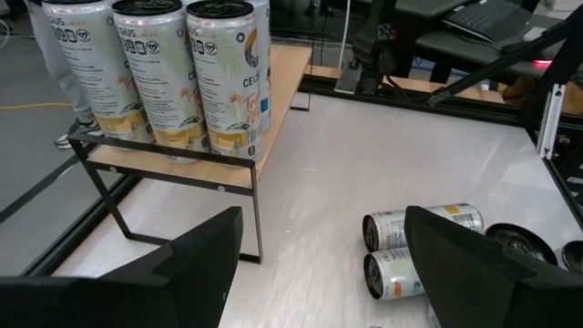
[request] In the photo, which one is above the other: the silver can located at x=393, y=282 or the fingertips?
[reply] In the photo, the fingertips are above the silver can located at x=393, y=282.
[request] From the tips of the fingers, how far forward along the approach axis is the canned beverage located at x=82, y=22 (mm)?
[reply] 171 mm along the approach axis.
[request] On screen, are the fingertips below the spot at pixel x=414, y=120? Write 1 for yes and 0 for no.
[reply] 1.
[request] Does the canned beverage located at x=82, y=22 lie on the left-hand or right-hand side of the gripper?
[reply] Left, no doubt.
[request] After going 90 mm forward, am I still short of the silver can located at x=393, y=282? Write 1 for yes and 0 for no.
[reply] 1
